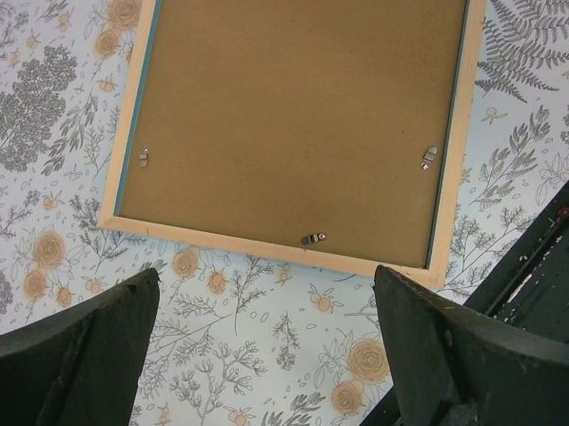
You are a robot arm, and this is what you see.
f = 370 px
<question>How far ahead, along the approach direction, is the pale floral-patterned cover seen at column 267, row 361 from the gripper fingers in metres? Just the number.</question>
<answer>0.054</answer>
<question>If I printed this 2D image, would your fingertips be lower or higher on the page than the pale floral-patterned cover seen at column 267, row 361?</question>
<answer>higher</answer>
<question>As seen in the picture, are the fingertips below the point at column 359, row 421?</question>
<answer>no</answer>
